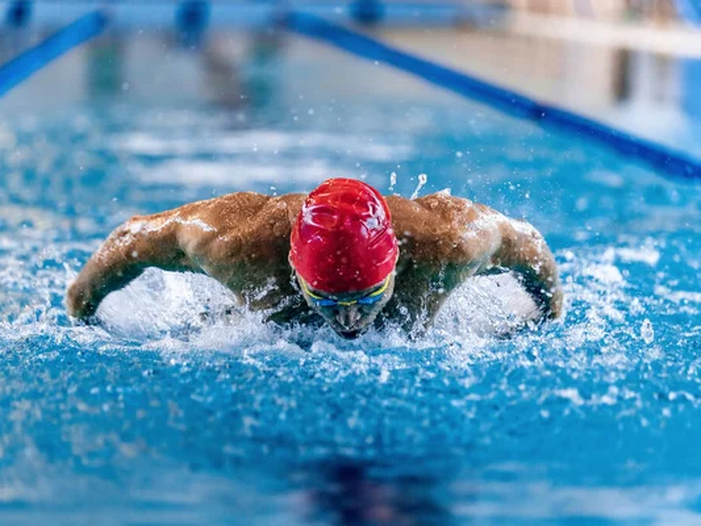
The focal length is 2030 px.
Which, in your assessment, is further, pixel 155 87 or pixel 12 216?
pixel 155 87

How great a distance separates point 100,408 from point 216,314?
971 millimetres

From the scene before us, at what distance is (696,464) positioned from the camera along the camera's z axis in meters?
4.29

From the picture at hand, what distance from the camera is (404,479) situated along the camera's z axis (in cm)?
411

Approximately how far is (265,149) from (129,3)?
301 inches

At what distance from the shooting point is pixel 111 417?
4.67 meters

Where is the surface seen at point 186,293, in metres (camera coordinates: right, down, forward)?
(-0.49, 0.09, 6.07)

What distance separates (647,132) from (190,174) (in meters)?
4.01

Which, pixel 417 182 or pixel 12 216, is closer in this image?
pixel 12 216

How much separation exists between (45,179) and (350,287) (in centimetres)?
668

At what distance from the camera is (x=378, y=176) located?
1125cm

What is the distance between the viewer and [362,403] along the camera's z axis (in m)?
4.84

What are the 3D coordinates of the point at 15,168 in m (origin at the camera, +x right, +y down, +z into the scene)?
(-1.91, -0.54, 11.58)

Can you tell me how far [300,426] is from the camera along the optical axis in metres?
4.59

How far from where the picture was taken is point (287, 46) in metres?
24.2

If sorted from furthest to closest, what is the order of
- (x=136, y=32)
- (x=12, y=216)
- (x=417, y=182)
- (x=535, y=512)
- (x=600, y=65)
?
(x=136, y=32), (x=600, y=65), (x=417, y=182), (x=12, y=216), (x=535, y=512)

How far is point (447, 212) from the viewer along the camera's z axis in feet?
16.9

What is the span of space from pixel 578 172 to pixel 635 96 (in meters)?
5.96

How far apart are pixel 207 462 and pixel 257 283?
0.95 meters

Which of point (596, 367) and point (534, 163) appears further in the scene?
point (534, 163)

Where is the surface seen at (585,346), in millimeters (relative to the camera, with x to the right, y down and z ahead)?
(638, 226, 5517)

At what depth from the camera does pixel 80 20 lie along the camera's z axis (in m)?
16.4

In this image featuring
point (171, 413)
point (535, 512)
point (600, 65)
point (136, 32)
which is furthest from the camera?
point (136, 32)
